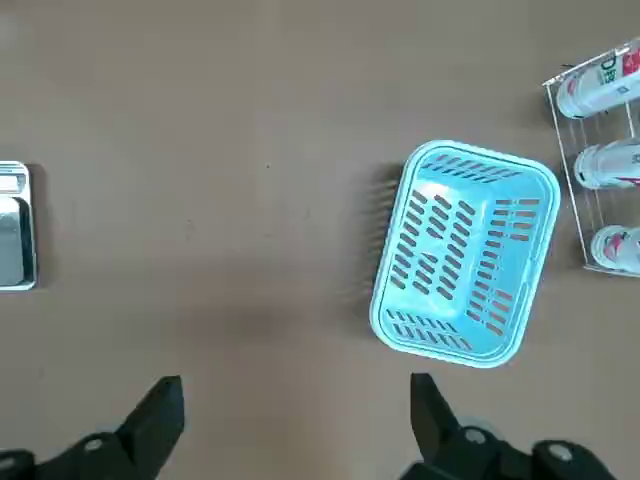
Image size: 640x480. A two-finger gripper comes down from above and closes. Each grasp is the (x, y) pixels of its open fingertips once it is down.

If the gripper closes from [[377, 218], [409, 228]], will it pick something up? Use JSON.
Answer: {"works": true}

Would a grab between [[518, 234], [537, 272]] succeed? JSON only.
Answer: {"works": false, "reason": "slips"}

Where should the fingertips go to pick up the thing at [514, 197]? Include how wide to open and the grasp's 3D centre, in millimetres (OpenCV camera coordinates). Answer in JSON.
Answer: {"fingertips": [[377, 237], [401, 243]], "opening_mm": 34, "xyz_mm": [92, -2, 526]}

